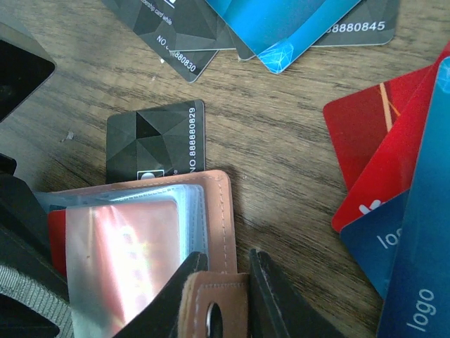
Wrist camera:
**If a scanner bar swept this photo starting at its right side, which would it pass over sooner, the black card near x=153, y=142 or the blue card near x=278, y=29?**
The blue card

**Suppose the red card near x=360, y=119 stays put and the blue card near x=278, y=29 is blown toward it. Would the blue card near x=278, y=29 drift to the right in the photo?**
Yes

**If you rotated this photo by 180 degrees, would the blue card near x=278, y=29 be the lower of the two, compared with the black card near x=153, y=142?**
Yes

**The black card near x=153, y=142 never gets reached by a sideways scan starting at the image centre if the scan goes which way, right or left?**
Right

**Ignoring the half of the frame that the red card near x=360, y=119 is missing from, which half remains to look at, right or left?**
Right

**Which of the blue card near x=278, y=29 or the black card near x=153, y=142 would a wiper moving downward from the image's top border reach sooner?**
The blue card

